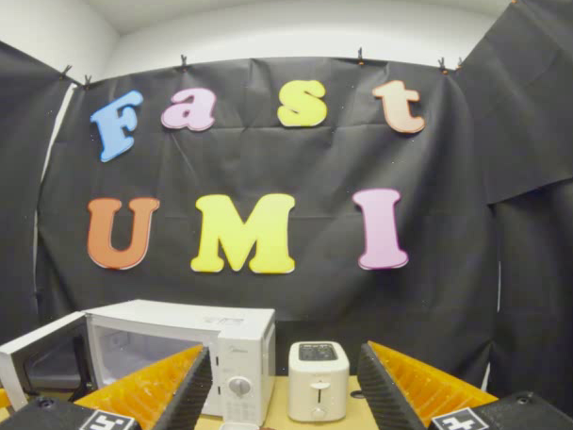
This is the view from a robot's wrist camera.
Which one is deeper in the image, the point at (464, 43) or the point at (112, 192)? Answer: the point at (464, 43)
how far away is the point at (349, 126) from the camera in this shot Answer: 1151 mm
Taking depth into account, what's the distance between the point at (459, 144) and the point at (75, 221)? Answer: 1599 mm
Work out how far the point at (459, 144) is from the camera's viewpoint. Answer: 1055 mm
